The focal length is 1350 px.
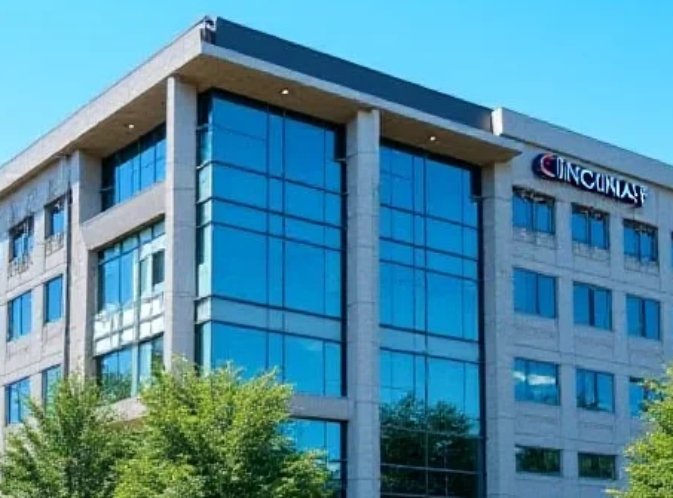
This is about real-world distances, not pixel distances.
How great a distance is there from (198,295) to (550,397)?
50.8 ft

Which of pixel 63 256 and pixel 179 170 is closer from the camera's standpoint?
pixel 179 170

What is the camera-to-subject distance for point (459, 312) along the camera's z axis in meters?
47.9

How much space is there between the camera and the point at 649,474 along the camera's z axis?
89.4 feet

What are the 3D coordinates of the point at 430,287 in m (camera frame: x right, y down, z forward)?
(3.24, 1.34, 46.88)

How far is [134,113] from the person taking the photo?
147 feet

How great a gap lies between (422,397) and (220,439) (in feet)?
43.7

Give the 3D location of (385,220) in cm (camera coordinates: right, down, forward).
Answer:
(166, -95, 4577)

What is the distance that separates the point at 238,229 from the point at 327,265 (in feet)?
12.4

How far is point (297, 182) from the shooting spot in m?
43.7

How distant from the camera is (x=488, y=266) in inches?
1932

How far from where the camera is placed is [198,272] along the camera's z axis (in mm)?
41341

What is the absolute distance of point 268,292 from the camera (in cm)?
4215

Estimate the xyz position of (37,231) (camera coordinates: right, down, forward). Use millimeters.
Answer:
(-11404, -681, 51642)

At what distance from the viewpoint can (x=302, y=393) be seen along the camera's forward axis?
41861 millimetres

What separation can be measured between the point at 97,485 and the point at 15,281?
1571 centimetres

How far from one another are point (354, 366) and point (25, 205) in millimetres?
16937

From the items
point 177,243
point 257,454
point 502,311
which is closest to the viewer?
point 257,454

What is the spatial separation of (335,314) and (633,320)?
51.4ft

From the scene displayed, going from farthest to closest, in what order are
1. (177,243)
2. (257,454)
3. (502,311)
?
(502,311) → (177,243) → (257,454)

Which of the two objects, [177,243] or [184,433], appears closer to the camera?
[184,433]

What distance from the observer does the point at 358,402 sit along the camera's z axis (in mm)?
42770

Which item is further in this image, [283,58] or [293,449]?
[283,58]
